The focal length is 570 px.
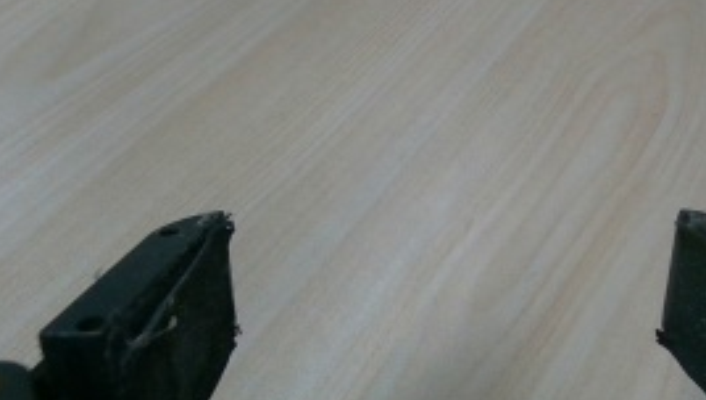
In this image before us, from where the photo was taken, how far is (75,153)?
196mm

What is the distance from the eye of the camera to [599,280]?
153 millimetres

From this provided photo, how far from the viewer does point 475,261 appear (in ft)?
0.525

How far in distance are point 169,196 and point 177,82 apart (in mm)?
51

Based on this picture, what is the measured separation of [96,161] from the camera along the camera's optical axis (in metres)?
0.193

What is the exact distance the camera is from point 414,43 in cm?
21.6

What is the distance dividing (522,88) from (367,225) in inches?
3.10

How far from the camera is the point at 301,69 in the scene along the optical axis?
212mm

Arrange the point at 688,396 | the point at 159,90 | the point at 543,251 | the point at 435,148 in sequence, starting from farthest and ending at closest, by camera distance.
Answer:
the point at 159,90
the point at 435,148
the point at 543,251
the point at 688,396

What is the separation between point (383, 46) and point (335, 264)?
95 mm

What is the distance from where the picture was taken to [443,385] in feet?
0.462

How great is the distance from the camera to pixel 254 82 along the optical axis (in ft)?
0.687

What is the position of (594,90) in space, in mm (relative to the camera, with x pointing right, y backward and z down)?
(85, -195, -39)

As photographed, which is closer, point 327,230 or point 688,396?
point 688,396

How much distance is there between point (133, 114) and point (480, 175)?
121 millimetres

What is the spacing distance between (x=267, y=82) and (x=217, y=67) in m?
0.021

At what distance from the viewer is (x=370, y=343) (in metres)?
0.149

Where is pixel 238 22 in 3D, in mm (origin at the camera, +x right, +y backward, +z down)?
(-45, -231, -70)

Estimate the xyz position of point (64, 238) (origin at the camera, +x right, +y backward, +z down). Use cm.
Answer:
(-8.4, -17.6, 1.1)

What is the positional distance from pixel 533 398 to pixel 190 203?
0.373 ft

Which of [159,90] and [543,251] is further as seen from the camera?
[159,90]

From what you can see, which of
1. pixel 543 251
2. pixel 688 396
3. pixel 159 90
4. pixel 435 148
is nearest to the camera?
pixel 688 396
